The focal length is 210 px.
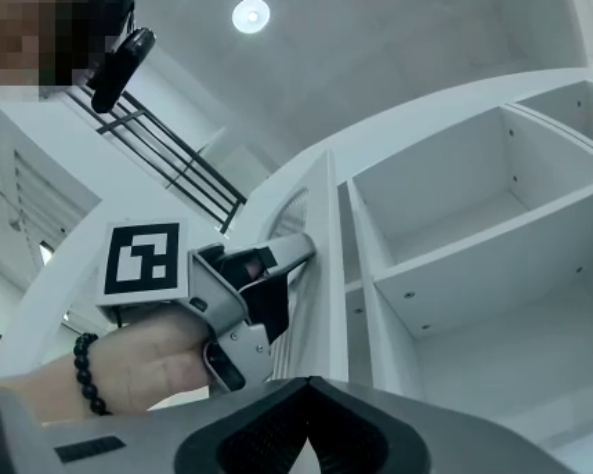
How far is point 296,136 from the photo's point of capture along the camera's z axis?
442.8 centimetres

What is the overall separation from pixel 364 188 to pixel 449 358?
0.423 meters

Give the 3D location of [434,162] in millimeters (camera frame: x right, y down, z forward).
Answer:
(318, -187, 435)

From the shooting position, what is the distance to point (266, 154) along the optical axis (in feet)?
11.557

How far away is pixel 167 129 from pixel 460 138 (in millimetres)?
2655

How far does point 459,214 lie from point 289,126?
447.8 cm

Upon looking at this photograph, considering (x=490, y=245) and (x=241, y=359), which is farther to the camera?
(x=490, y=245)

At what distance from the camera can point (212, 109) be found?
3096 mm

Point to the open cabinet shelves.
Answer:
(514,256)

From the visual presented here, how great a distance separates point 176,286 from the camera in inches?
4.67

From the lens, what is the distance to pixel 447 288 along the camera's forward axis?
0.247 meters

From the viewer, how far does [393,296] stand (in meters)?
0.270

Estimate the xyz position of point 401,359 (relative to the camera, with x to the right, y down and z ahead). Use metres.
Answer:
(0.146, 0.165, 0.234)

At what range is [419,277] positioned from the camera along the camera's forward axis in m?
0.241

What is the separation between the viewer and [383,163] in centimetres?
46.4

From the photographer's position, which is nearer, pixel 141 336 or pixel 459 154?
pixel 141 336

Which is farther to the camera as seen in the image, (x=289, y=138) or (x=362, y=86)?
(x=289, y=138)

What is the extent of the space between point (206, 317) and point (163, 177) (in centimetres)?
221.8
